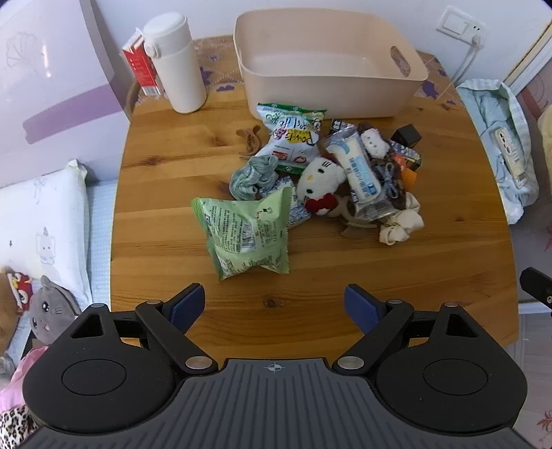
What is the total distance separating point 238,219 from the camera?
0.262 m

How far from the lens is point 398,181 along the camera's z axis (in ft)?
1.138

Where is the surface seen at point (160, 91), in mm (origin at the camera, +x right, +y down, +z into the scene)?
(-237, -292, 413)

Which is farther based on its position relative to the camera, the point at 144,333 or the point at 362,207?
the point at 362,207

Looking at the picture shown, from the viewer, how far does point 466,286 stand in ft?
1.200

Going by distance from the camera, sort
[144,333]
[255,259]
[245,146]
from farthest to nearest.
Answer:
[245,146]
[255,259]
[144,333]

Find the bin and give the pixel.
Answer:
[327, 86]

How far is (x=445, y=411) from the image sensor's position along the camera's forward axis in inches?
1.52

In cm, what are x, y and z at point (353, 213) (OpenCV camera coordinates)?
(10.7, -3.4, 35.8)

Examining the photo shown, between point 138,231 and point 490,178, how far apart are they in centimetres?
72.8

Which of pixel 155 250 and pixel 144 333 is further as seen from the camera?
pixel 155 250

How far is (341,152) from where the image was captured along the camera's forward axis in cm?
35.2

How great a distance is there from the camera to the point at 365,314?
0.354 feet

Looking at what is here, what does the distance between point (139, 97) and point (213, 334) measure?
1.573 feet

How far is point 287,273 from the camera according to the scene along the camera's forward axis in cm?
34.5

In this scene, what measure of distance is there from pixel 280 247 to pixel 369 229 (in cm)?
15.8

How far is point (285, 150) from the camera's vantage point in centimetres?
36.0

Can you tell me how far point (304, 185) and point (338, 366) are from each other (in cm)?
30.9
